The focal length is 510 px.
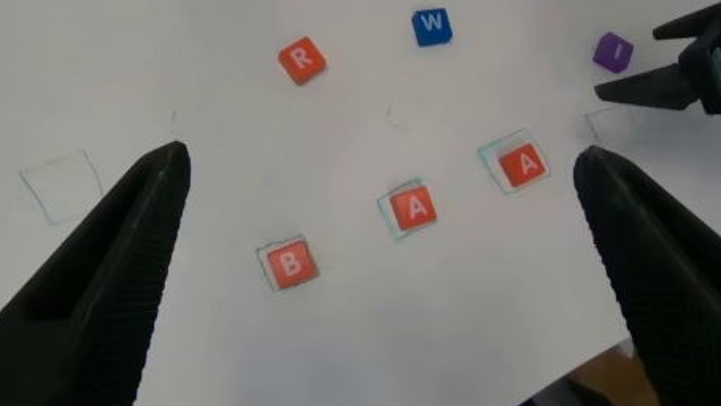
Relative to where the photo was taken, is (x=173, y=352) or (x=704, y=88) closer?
(x=704, y=88)

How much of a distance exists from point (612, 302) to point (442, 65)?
26.6cm

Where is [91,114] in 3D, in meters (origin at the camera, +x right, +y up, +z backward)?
(-0.216, 0.071, -0.398)

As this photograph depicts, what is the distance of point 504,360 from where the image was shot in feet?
1.45

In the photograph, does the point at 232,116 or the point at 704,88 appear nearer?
the point at 704,88

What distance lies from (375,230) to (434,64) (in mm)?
168

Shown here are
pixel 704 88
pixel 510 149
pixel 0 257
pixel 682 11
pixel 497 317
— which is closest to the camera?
pixel 704 88

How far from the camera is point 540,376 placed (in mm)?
449

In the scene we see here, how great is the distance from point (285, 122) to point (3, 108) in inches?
8.67

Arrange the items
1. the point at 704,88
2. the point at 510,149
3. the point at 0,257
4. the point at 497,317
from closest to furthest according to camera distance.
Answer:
1. the point at 704,88
2. the point at 0,257
3. the point at 497,317
4. the point at 510,149

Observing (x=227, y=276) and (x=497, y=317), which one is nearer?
(x=227, y=276)

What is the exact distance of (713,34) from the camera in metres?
0.33

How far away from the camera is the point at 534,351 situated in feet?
1.48

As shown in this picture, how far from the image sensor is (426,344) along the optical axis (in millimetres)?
430

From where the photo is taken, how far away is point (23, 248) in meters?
0.37

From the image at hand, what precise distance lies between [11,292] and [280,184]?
21.3cm

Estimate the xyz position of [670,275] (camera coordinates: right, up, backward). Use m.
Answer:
(0.056, -0.013, -0.095)

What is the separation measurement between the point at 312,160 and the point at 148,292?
334mm

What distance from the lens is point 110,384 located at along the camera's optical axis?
87 millimetres

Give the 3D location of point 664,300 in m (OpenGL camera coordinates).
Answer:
(0.055, -0.018, -0.096)

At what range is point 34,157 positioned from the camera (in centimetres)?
38.3

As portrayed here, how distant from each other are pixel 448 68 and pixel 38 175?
0.36 metres

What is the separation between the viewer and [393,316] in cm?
42.7
